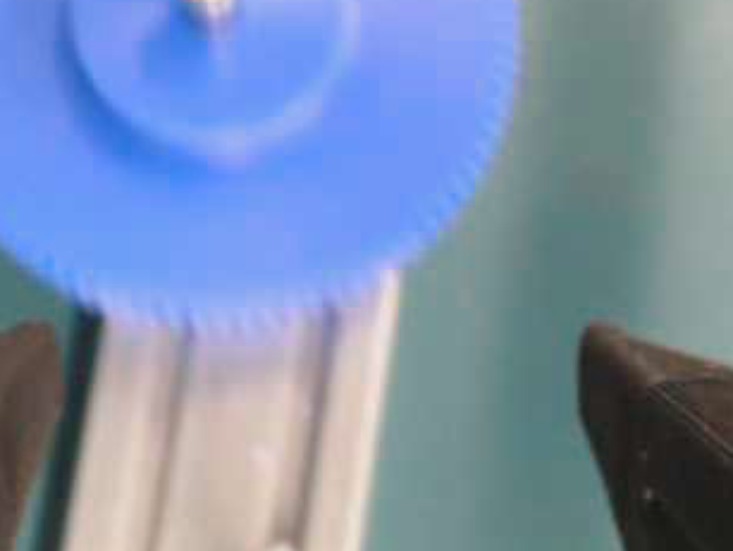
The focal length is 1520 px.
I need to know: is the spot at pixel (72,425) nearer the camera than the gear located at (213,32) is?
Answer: no
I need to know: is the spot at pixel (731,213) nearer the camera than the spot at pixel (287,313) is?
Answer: no
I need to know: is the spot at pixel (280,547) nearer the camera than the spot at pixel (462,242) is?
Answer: yes
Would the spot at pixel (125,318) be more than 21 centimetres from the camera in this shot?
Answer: yes
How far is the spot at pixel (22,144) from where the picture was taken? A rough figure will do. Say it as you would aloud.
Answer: twenty-nine centimetres
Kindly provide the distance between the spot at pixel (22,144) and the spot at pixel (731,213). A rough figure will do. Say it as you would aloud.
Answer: sixteen centimetres
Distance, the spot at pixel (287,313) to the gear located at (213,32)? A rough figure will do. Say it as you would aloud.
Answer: five centimetres
